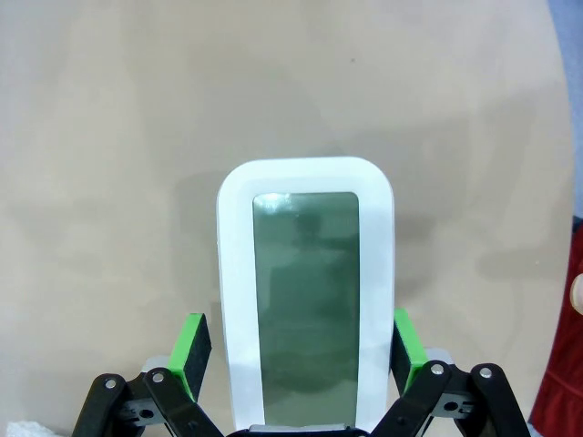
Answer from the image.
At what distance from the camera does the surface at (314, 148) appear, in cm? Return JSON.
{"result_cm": 16.9}
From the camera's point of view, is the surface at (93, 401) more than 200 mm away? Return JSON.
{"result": false}
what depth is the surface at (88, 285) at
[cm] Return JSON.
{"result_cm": 17.6}
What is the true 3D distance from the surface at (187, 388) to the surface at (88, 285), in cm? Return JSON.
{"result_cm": 11.9}
